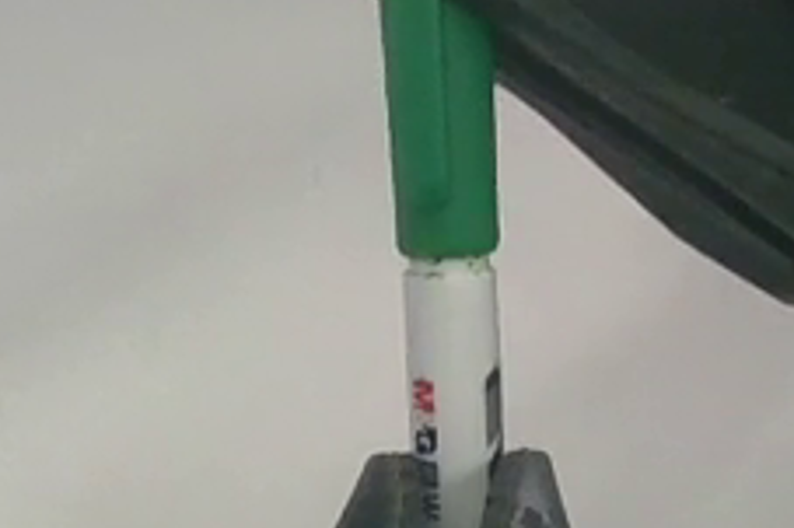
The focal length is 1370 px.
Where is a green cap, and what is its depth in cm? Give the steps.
Pixel: (435, 47)
Edge pixels: (387, 65), (491, 56)
Span in pixels = sqrt((491 - 387)^2 + (65 - 56)^2) = 104 px
Physical span ≈ 1.0 cm
Depth = focal length * physical span / span in pixels = 1370 * 1.0 / 104 = 13.2 cm
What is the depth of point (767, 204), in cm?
15.6
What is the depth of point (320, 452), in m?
0.389
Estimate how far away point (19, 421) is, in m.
0.356
